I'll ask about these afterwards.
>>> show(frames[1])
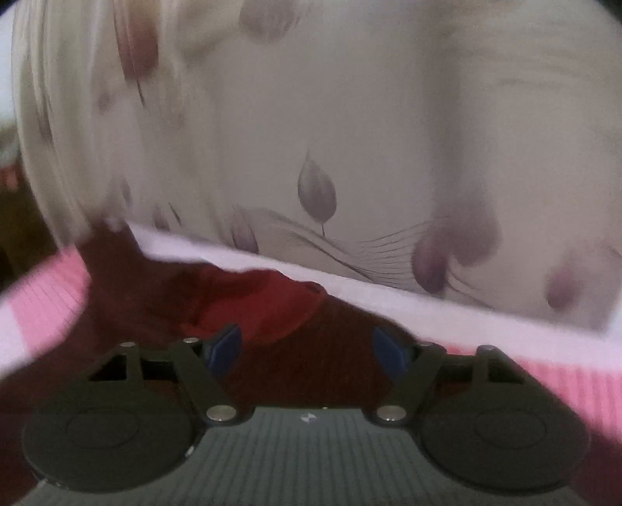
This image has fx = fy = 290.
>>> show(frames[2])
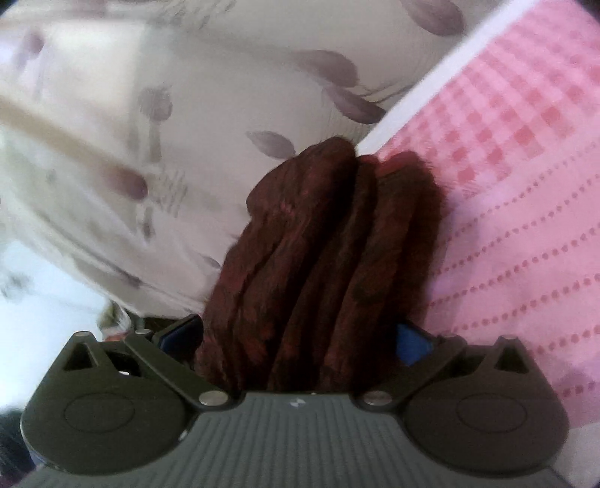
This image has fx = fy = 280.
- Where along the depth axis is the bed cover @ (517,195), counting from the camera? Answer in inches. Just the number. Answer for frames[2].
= 4.1
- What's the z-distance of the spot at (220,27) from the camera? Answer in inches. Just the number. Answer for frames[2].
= 9.7
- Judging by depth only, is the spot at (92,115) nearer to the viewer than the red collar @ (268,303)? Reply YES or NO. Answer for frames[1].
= NO.
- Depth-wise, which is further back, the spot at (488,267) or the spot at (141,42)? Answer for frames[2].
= spot at (141,42)
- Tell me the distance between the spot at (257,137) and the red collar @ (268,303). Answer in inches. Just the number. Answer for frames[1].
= 8.7
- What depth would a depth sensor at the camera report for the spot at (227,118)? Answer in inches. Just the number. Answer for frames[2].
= 16.1
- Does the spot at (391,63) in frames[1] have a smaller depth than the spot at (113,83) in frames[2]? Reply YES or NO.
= YES.
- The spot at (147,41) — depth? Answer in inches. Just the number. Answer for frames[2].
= 11.6
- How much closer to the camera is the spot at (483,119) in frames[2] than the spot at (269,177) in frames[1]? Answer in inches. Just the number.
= 9.8
